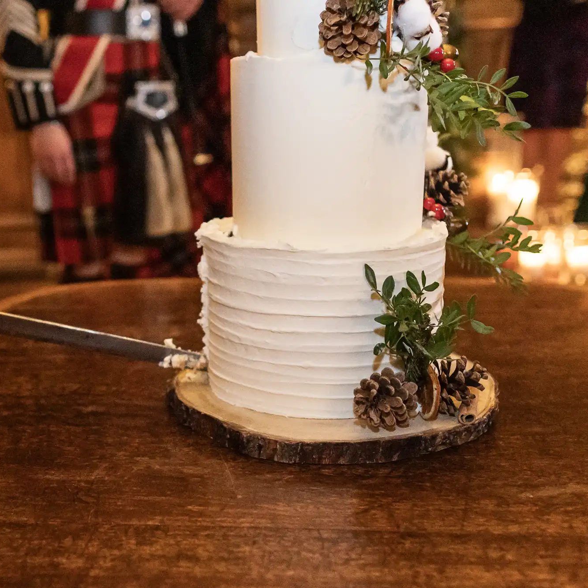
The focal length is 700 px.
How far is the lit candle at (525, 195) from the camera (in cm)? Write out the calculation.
Edge pixels: (527, 168), (520, 216)
Actual size ≈ 14.6 cm
Size in the image = √((527 − 520)² + (216 − 168)²) = 49 px
Distance from the camera = focal length × actual size / size in the image = 700 × 14.6 / 49 = 208.6 cm
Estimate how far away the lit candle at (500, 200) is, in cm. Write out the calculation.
Edge pixels: (502, 171), (493, 225)
Actual size ≈ 17.7 cm
Size in the image = √((502 − 493)² + (225 − 171)²) = 55 px
Distance from the camera = focal length × actual size / size in the image = 700 × 17.7 / 55 = 225.3 cm
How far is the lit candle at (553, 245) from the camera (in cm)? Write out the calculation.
Edge pixels: (552, 228), (550, 267)
Actual size ≈ 10.7 cm
Size in the image = √((552 − 550)² + (267 − 228)²) = 39 px
Distance from the camera = focal length × actual size / size in the image = 700 × 10.7 / 39 = 192.1 cm
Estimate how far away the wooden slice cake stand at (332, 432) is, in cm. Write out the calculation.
Edge pixels: (167, 401), (498, 408)
Actual size ≈ 29.4 cm
Size in the image = √((498 − 167)² + (408 − 401)²) = 331 px
Distance from the camera = focal length × actual size / size in the image = 700 × 29.4 / 331 = 62.2 cm
